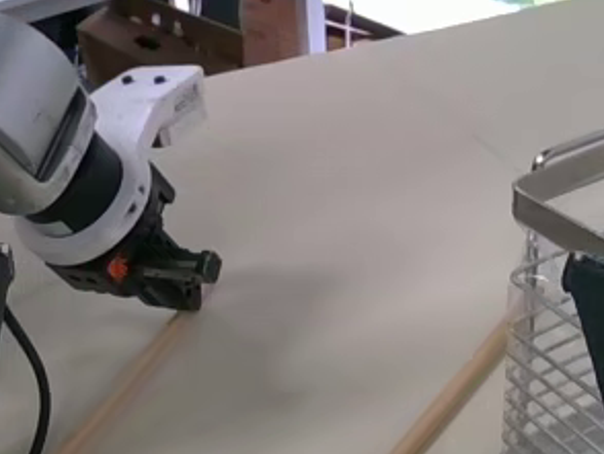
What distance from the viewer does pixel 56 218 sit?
33.2 cm

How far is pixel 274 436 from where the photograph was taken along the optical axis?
1.180 feet

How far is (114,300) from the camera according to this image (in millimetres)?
447

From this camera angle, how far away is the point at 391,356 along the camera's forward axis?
0.399m

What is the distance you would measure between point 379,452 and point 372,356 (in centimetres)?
6.0

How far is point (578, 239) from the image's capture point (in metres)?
0.210

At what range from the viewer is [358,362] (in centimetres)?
39.6

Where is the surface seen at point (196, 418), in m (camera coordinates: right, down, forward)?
(-0.049, 0.088, 0.369)

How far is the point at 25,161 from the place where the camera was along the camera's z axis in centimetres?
28.5

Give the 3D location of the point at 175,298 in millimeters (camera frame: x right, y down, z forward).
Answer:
(-62, 35, 392)

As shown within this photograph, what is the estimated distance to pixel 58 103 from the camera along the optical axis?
0.976ft

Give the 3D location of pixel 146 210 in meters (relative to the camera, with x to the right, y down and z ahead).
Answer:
(-0.071, -0.008, 0.363)

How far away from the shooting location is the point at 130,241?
0.361 meters
